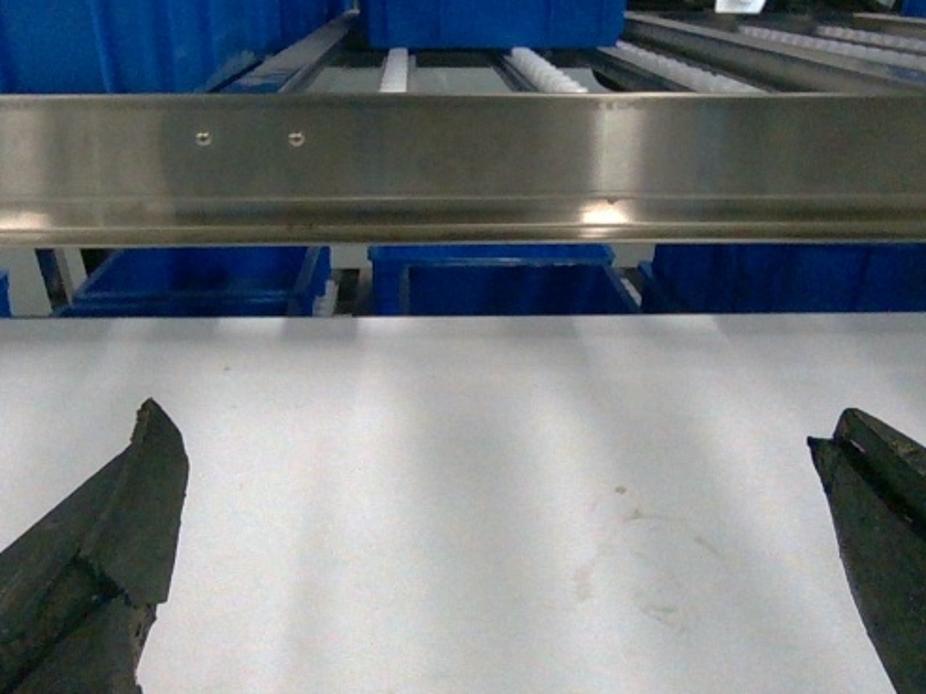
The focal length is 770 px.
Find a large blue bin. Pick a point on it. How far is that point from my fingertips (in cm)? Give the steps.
Where the fingertips would meet: pixel (508, 449), depth ≈ 10.0 cm
Large blue bin: pixel (454, 279), depth ≈ 128.0 cm
Ahead = object depth - fingertip depth = 128.0 - 10.0 = 118.0 cm
Right of the fingertips ≈ 1.2 cm
Down from the fingertips ≈ -1.8 cm
Total distance = √(ahead² + right² + down²) = √(118.0² + 1.2² + (-1.8)²) = 118.0 cm
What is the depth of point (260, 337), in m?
0.559
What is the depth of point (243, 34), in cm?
69.9
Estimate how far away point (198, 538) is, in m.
0.399
